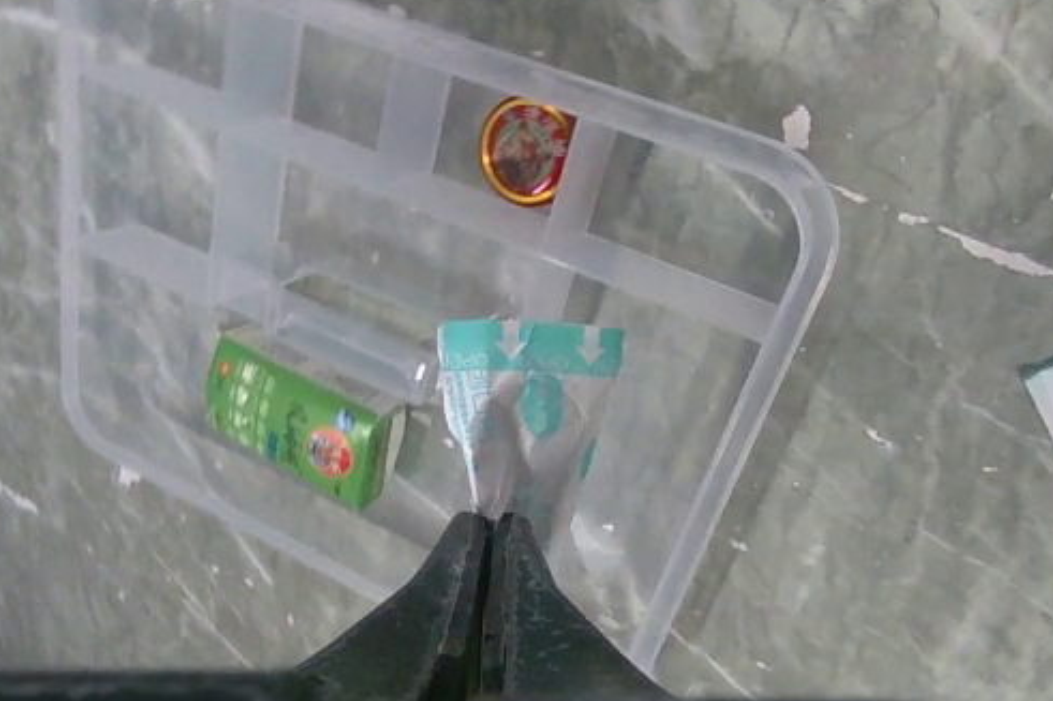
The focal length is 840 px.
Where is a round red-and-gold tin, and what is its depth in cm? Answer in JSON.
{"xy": [528, 151], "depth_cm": 20.1}
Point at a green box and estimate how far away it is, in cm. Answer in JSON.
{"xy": [294, 421], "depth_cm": 23.9}
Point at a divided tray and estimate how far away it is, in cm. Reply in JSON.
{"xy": [792, 281], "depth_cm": 19.1}
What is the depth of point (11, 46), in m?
0.260
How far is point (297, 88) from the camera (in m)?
0.226
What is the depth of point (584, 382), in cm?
14.1
